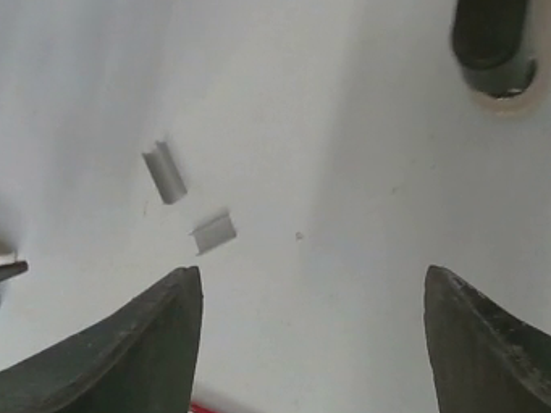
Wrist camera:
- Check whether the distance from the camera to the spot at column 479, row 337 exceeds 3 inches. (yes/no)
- Yes
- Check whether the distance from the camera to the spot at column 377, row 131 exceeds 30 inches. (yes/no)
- No
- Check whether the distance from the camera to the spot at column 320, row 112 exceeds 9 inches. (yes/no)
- Yes
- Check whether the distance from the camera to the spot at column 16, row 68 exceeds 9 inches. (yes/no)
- Yes
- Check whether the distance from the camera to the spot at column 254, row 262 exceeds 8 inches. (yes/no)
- Yes
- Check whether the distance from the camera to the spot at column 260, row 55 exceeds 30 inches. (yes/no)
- No
